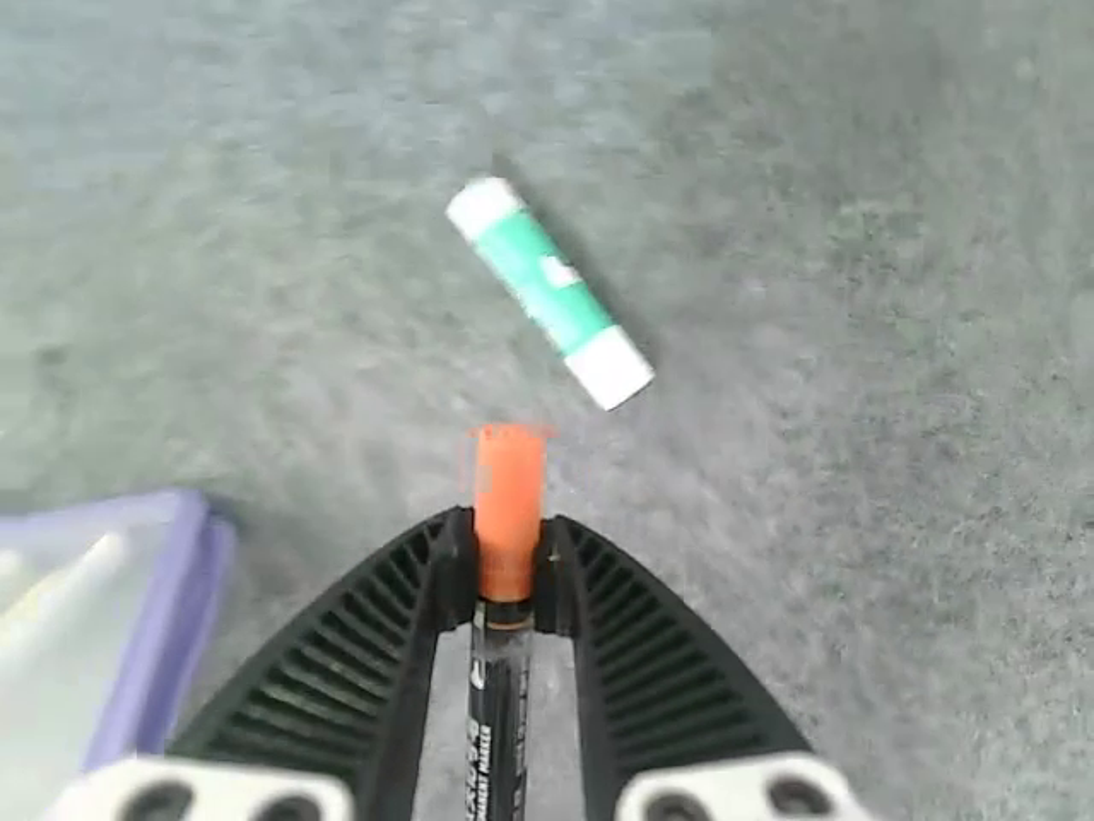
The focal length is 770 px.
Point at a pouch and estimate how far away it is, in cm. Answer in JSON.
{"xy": [103, 633], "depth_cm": 28.3}
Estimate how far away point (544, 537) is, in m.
0.130
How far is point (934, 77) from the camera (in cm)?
24.7
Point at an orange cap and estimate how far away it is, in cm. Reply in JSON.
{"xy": [506, 488], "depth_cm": 12.3}
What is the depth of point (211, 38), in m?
0.262
